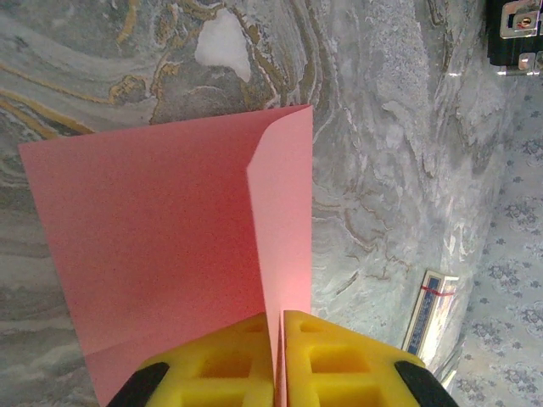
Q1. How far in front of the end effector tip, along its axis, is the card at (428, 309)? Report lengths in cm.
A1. 17.1 centimetres.

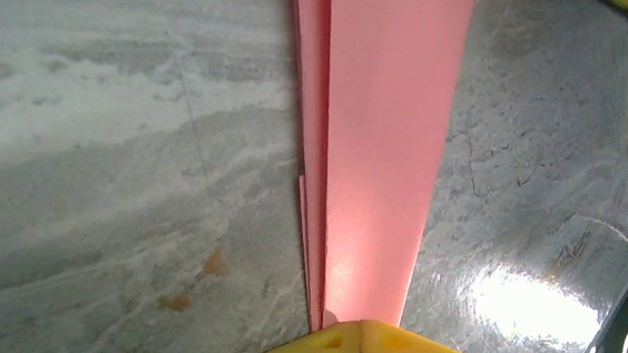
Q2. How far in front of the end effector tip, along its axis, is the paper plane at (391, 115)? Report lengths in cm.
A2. 1.8 centimetres.

